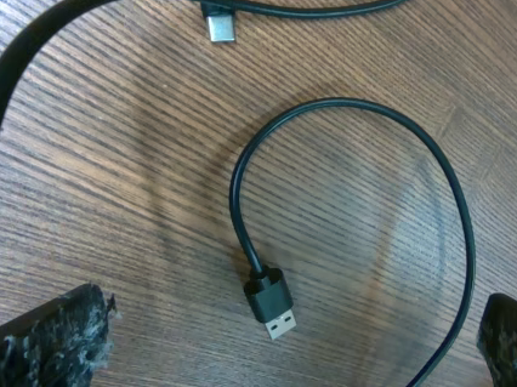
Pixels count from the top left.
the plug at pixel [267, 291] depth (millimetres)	142
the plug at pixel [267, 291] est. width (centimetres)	1.5
